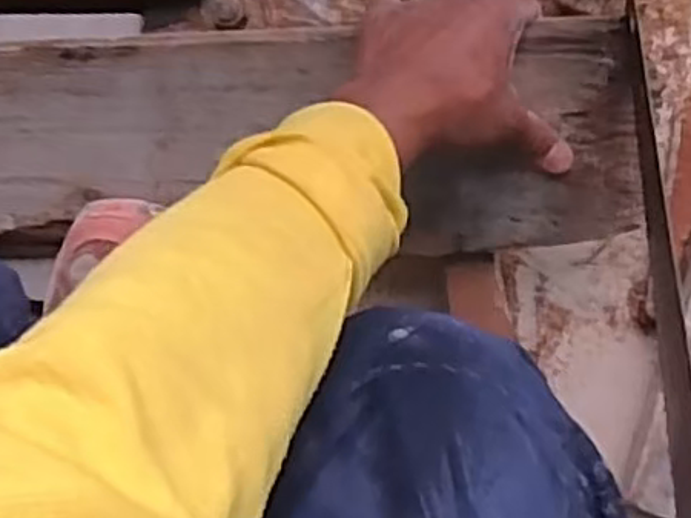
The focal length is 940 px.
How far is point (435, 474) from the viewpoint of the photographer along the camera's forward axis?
396 mm

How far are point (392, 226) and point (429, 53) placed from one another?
11.5 cm

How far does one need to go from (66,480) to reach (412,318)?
0.709 feet

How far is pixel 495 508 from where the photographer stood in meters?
0.396

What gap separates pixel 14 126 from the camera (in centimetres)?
59.4

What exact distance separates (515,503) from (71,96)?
36.0cm

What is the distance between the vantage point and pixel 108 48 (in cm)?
56.0

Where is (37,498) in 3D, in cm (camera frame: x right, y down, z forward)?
(-7.6, 5.9, 24.2)

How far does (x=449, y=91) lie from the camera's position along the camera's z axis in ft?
1.475

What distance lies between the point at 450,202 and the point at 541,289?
0.433ft

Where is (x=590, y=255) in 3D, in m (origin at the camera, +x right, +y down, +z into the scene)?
(0.171, -0.003, 0.652)

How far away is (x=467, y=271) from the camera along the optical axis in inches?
23.82

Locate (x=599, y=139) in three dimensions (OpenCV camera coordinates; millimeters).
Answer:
(148, -70, 536)

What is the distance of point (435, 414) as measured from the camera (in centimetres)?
40.5

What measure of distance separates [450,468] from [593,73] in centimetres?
24.7

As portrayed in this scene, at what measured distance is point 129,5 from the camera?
646 mm

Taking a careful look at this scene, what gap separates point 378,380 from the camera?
0.415m

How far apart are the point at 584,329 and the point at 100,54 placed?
369 millimetres
